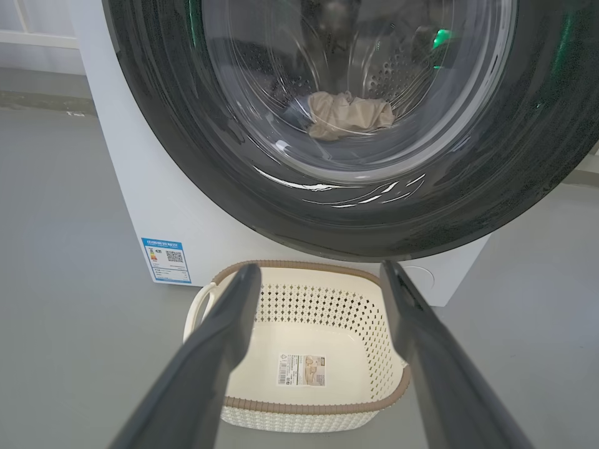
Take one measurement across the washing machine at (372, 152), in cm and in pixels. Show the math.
Real size ~ 55.2 cm
Endpoints: (110, 152), (587, 152)
Size in pixels = 587 - 110 = 477 px
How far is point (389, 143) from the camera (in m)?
0.42
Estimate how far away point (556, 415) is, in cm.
49.4
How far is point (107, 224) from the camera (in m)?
0.69
